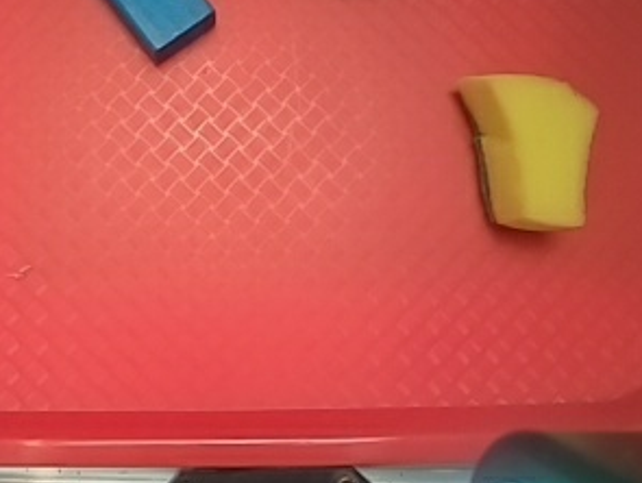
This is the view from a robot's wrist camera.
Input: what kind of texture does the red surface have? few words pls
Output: Raised basketweave pattern
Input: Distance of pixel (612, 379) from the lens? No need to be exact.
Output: 30 centimetres
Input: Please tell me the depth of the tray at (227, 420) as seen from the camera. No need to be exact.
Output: 27 centimetres
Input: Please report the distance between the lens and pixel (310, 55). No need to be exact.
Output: 30 centimetres
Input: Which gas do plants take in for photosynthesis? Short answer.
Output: Carbon dioxide
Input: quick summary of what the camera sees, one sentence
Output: A yellow sponge-like piece and part of a blue block sit on a textured red tray, with a blurry teal shape at the bottom right corner.
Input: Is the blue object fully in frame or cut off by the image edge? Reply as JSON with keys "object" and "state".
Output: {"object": "blue block", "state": "cut off by the image edge"}
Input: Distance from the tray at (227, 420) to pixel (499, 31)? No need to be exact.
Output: 19 centimetres
